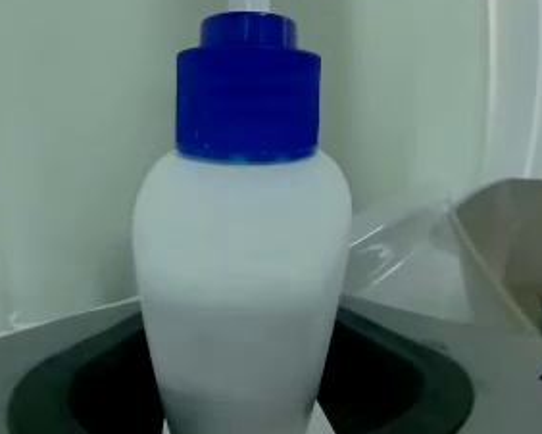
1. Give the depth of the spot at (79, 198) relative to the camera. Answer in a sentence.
The picture puts the spot at (79, 198) at a depth of 17.8 centimeters.
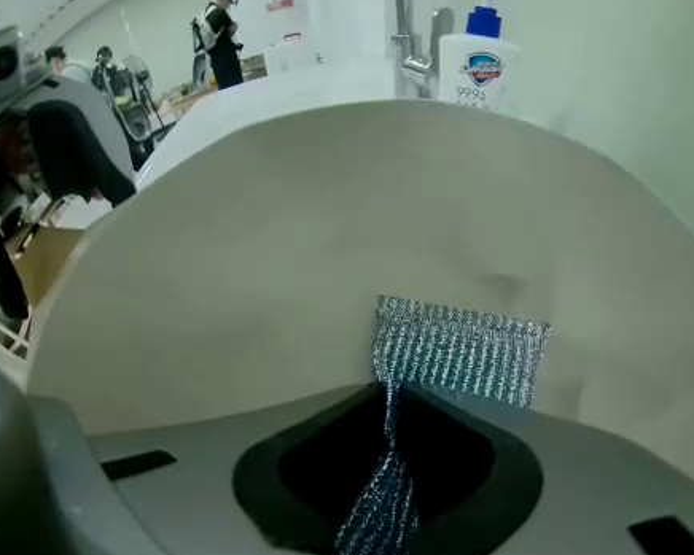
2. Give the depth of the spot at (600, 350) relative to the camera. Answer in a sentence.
The picture puts the spot at (600, 350) at a depth of 8.5 centimeters.
